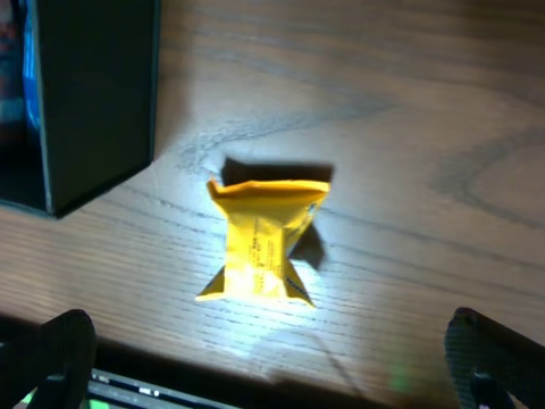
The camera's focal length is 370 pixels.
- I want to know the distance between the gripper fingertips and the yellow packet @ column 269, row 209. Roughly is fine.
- I'd put it at 4 in.
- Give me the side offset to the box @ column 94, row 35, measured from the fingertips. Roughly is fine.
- For the box: 3 in to the left.
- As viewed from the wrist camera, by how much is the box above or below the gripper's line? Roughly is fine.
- 3 in up in the tool frame.
